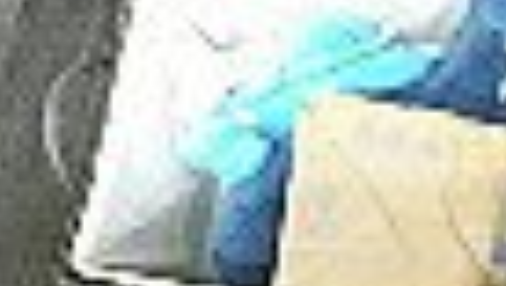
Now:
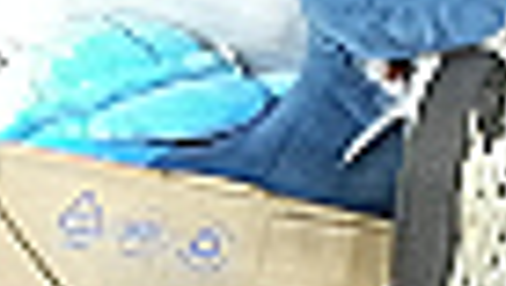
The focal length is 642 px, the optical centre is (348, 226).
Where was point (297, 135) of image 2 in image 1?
[459, 85]
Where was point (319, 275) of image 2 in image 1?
[491, 164]
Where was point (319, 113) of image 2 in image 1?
[473, 71]
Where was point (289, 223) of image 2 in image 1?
[474, 136]
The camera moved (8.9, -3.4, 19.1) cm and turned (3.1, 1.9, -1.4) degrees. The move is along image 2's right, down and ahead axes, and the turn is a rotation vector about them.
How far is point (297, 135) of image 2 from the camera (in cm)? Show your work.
Match in image 1: (459, 85)
Lens distortion: small
With the camera's turn undone = (459, 85) rotated by (-3.1, -1.9, 1.4) degrees = (439, 124)
Disparity in x = 439 - 297 = 142 px
Pixels from centre = 439 - 348 = 91 px
Depth = (focal length * move right - pixels from centre * move ahead) / disparity = (642 * 8.9 - 91 * 19.1) / 142 = (5713.8 - 1738.1) / 142 = 3975.7 / 142 = 28.0 cm
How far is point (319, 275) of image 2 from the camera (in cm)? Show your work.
Match in image 1: (491, 164)
Lens distortion: small
With the camera's turn undone = (491, 164) rotated by (-3.1, -1.9, 1.4) degrees = (469, 202)
Disparity in x = 469 - 319 = 150 px
Pixels from centre = 469 - 348 = 121 px
Depth = (focal length * move right - pixels from centre * move ahead) / disparity = (642 * 8.9 - 121 * 19.1) / 150 = (5713.8 - 2311.1) / 150 = 3402.7 / 150 = 22.7 cm
